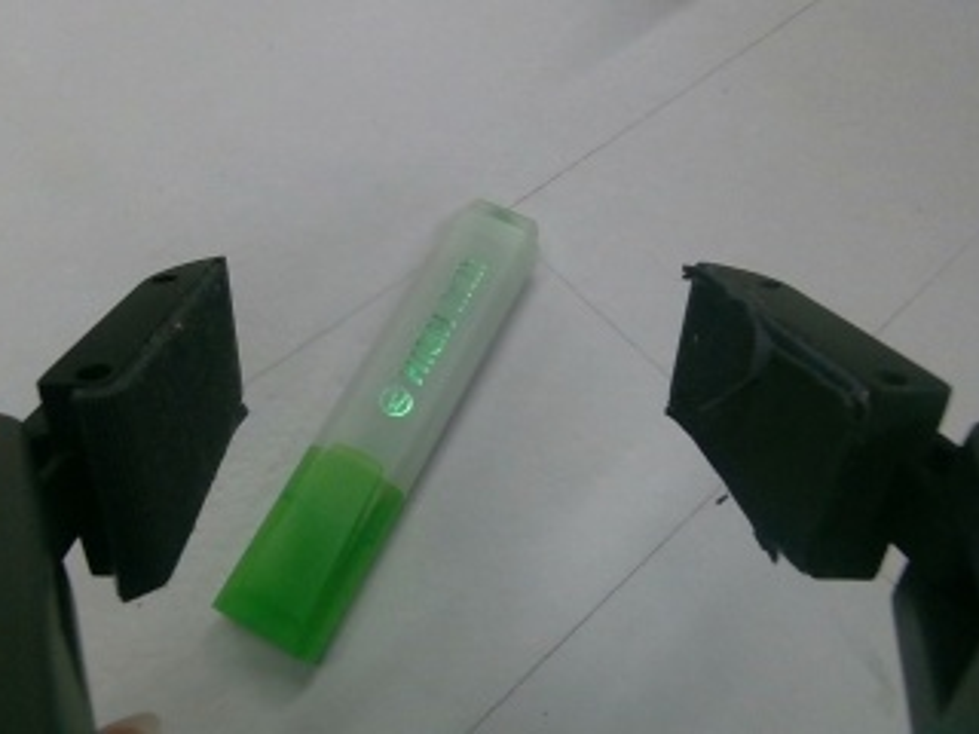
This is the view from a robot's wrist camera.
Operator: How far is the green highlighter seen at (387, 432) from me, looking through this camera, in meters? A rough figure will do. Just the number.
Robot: 0.15
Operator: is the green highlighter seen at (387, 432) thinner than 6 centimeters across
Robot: Yep.
